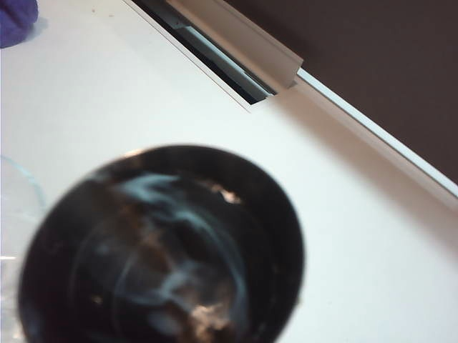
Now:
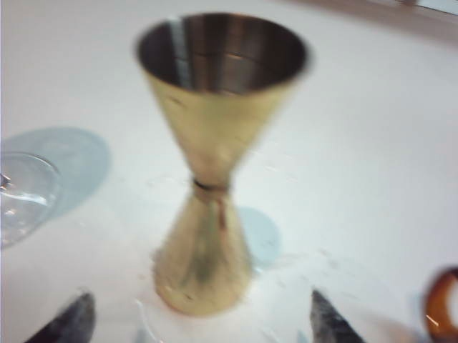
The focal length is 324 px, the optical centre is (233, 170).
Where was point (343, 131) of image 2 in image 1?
out of view
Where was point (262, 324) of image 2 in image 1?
out of view
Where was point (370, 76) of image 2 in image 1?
[401, 312]
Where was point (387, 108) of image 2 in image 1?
out of view
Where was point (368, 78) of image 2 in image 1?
[398, 315]
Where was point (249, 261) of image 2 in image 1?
out of view
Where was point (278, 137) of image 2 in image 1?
out of view
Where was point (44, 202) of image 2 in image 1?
out of view
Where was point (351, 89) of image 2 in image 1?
[377, 326]
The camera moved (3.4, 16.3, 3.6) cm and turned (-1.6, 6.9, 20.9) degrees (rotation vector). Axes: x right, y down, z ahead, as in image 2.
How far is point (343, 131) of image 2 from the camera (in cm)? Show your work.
In image 1: out of view, so can't triangulate
Depth by eye ~ 25.6 cm
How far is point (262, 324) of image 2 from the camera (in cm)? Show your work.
In image 1: out of view, so can't triangulate
Depth by eye ~ 15.4 cm
